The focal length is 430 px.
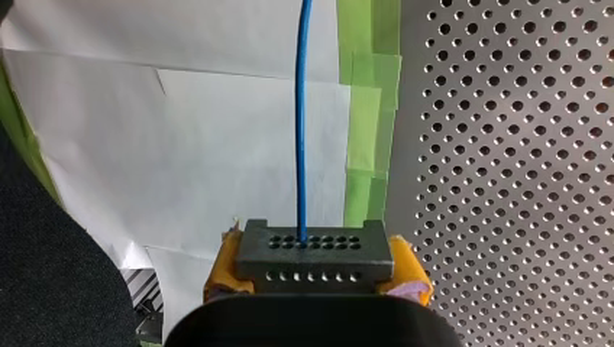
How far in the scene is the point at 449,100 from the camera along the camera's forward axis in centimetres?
36.3

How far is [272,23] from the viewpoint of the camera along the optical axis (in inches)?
14.74

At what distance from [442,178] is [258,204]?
0.199m

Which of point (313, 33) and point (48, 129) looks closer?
point (313, 33)

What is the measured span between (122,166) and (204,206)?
0.107 m

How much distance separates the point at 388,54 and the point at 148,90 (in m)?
0.244

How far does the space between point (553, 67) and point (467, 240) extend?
0.172 metres

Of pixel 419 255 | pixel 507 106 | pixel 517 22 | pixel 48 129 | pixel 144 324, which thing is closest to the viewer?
pixel 517 22

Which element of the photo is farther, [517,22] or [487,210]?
[487,210]

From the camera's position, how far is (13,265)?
18.34 inches

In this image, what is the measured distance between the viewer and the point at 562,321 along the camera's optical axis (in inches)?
17.14

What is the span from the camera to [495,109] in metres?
0.356

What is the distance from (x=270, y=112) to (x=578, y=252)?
0.311 meters

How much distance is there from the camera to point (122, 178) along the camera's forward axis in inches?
20.66

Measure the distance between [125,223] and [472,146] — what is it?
1.431ft

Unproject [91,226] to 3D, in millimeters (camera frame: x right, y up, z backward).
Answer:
(-285, -53, -575)

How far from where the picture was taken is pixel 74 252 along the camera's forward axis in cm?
53.3

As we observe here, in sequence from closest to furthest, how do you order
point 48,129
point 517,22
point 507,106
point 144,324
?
point 517,22 < point 507,106 < point 48,129 < point 144,324

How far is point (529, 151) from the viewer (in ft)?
1.198

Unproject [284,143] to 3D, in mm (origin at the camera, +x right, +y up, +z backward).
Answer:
(-24, 41, -430)

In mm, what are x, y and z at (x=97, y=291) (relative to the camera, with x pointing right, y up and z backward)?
(-263, -132, -545)

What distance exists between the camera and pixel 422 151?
390 mm
